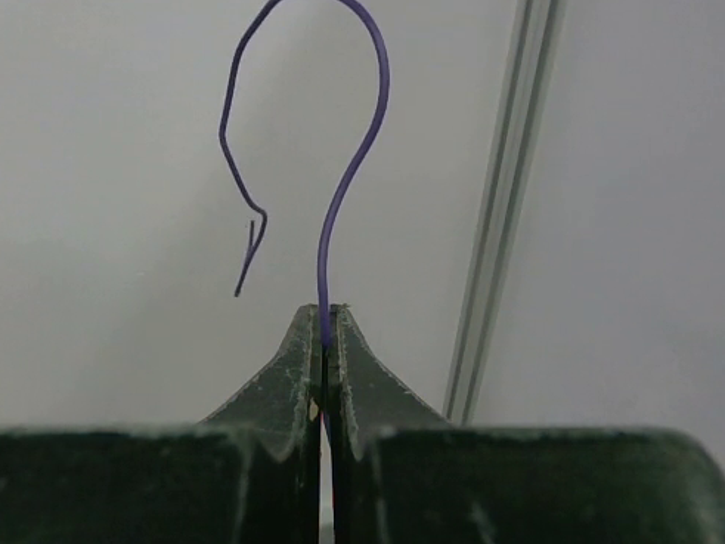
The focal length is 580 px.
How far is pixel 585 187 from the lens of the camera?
512 millimetres

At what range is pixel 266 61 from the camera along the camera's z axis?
0.441 meters

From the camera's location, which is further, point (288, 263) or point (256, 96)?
point (288, 263)

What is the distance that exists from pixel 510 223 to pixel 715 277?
0.718 feet

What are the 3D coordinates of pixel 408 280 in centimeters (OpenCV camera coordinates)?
(4.8, 0.8, 62.4)

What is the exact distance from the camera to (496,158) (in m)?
0.581

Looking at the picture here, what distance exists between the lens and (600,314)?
0.523 meters

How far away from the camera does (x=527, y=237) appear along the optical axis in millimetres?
594

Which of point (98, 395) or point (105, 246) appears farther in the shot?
point (98, 395)

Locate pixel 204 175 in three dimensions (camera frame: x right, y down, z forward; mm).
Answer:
(-131, -80, 468)

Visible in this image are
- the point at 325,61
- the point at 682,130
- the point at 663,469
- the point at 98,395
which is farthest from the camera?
the point at 98,395

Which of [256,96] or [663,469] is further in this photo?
[256,96]

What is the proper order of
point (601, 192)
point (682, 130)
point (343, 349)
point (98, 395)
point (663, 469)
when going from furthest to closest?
point (98, 395) > point (601, 192) > point (682, 130) > point (343, 349) > point (663, 469)

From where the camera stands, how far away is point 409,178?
1.823 feet

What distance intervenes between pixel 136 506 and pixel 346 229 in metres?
0.527

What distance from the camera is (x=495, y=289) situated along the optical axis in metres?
0.648

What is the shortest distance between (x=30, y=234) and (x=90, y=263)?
5.2 centimetres

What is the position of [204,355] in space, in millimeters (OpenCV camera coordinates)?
(-155, 82, 562)

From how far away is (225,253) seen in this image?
0.514 meters

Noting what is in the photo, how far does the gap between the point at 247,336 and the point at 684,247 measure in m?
0.386

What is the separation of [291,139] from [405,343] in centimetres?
29.1

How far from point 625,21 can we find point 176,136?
359 millimetres

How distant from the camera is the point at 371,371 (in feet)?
0.336
